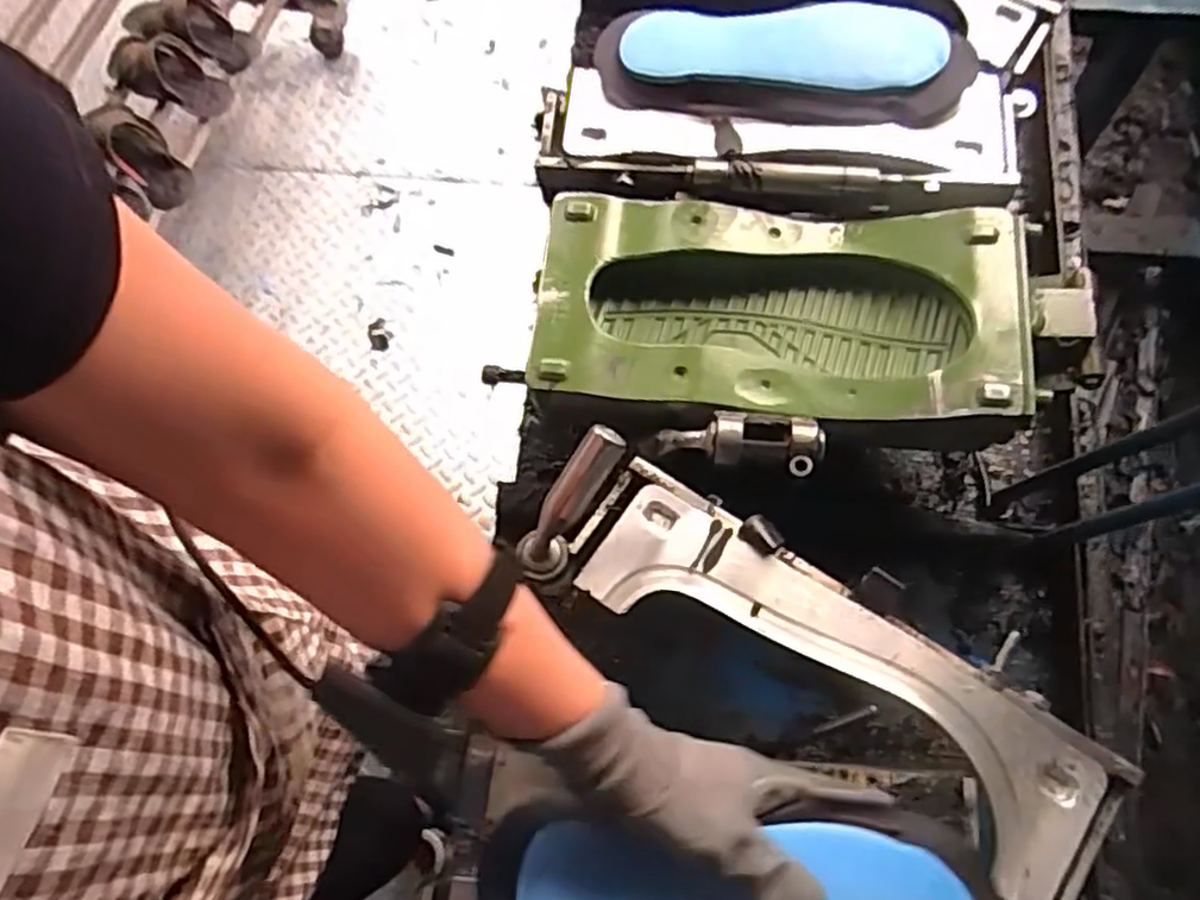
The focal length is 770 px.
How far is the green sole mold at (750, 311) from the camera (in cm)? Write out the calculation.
Opposite edges: (536, 307), (1031, 323)
Real span ≈ 36.6 cm
Apparent span = √((1031 − 536)² + (323 − 307)²) = 495 px
Distance from the camera = focal length × real span / apparent span = 770 × 36.6 / 495 = 56.9 cm
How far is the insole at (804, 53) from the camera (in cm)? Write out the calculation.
Opposite edges: (620, 34), (952, 53)
Real span ≈ 25.8 cm
Apparent span = √((952 − 620)² + (53 − 34)²) = 333 px
Distance from the camera = focal length × real span / apparent span = 770 × 25.8 / 333 = 59.7 cm
